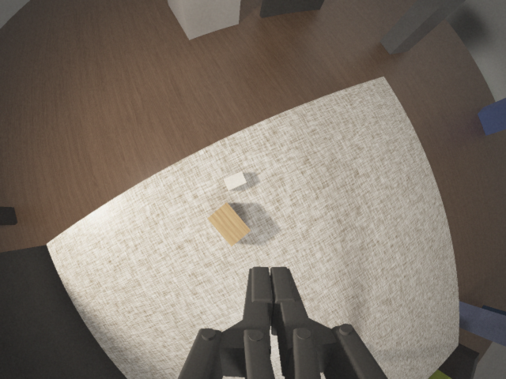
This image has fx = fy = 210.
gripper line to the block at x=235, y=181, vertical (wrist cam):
Up 0.8 centimetres
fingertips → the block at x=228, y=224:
26.9 centimetres
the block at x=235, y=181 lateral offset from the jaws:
Left 4.1 centimetres
